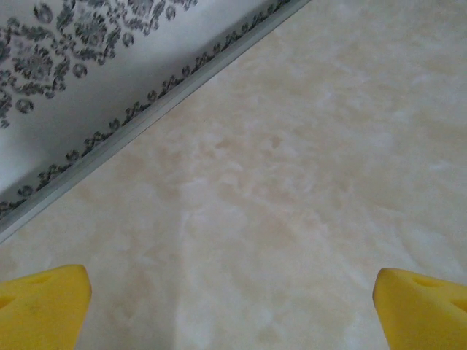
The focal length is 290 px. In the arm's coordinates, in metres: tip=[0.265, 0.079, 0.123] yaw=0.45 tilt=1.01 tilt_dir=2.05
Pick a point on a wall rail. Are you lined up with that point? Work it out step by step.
Wall rail: pixel (146, 120)
Spot straight below the gripper: (239, 319)
Offset right in the image ~ -0.095 m
Offset up in the image ~ 0.188 m
Image right, in the arm's axes = (cos(yaw), sin(yaw)) = (cos(0.45), sin(0.45)) = (0.900, 0.435)
Image up, in the arm's axes = (-sin(yaw), cos(yaw)) = (-0.435, 0.900)
Move = offset right * image right + offset up * image up = -0.095 * (0.900, 0.435) + 0.188 * (-0.435, 0.900) = (-0.167, 0.128) m
Target = tip + move = (0.265, 0.079) + (-0.167, 0.128) = (0.098, 0.207) m
Length of the move = sqrt((-0.167)**2 + 0.128**2) = 0.210 m
Lined up (within 0.02 m)? 0.210 >= 0.02, so no
